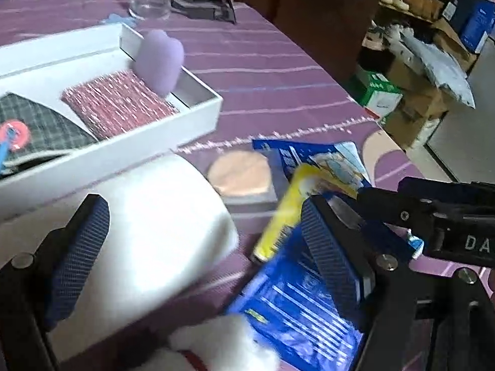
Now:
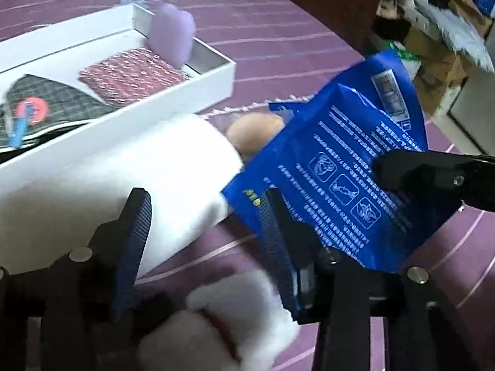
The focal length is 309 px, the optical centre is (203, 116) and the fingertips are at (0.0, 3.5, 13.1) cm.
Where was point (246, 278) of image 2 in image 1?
[226, 320]
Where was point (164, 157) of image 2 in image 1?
[150, 201]
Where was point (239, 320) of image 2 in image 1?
[218, 360]
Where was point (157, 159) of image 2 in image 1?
[142, 202]
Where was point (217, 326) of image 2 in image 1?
[197, 364]
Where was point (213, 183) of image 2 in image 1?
[195, 228]
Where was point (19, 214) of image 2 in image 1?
out of view
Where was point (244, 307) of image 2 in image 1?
[223, 348]
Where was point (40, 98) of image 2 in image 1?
[22, 122]
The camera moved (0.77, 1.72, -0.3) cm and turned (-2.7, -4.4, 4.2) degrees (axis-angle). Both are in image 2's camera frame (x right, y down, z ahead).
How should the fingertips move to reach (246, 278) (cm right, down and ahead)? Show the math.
Same point in image 1: (226, 320)
Lens distortion: too large to triangulate
Depth ~ 13.9 cm
Right of the camera ~ 2.1 cm
Down from the camera ~ 8.1 cm
From the fingertips = (right, down, depth) - fingertips = (2.1, 8.1, 13.9) - (0.0, 3.5, 13.1) = (2.1, 4.6, 0.8) cm
If I closed now, would that point be between the fingertips? no
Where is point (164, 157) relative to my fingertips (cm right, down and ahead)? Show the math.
Same point in image 1: (150, 201)
Lens distortion: too large to triangulate
Depth ~ 16.4 cm
Right of the camera = (x - centre x) * depth / focal length = (164 - 203) * 16.4 / 309 = -2.1 cm
Down from the camera = (y - centre y) * depth / focal length = (157 - 116) * 16.4 / 309 = 2.2 cm
From the fingertips = (right, down, depth) - fingertips = (-2.1, 2.2, 16.4) - (0.0, 3.5, 13.1) = (-2.1, -1.3, 3.3) cm
If I closed now, would that point be between the fingertips? no
